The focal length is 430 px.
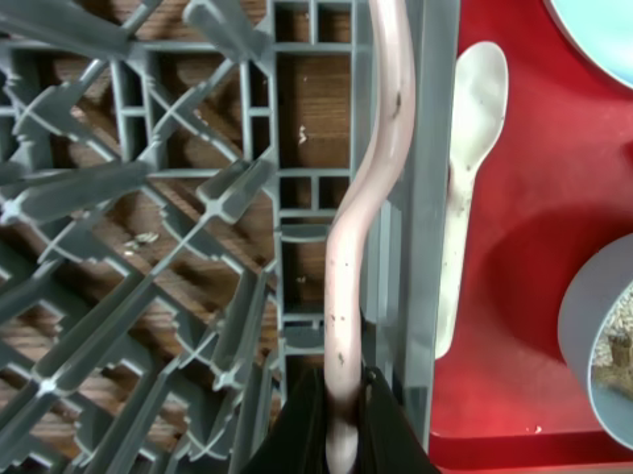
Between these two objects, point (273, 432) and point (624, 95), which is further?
point (624, 95)

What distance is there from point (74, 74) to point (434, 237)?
0.172 metres

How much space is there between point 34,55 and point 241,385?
0.167 meters

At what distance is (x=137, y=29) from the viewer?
0.174 meters

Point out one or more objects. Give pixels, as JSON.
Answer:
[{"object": "white plastic fork", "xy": [369, 184]}]

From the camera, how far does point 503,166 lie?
20.9cm

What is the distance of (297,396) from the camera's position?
0.077m

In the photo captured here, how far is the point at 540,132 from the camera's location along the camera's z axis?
0.671ft

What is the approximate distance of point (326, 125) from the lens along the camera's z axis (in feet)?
0.657

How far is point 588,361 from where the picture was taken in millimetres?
184

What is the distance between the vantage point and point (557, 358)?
240 mm

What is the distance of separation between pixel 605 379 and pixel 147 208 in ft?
0.853

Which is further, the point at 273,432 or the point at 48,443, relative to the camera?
the point at 48,443

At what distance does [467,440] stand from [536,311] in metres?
0.090

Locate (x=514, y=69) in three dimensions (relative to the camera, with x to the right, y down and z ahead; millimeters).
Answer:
(94, -80, 196)

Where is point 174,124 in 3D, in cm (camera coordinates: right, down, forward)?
(-6.0, -4.8, 18.7)

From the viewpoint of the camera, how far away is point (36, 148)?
19.2 centimetres

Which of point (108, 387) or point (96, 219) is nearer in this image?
point (96, 219)
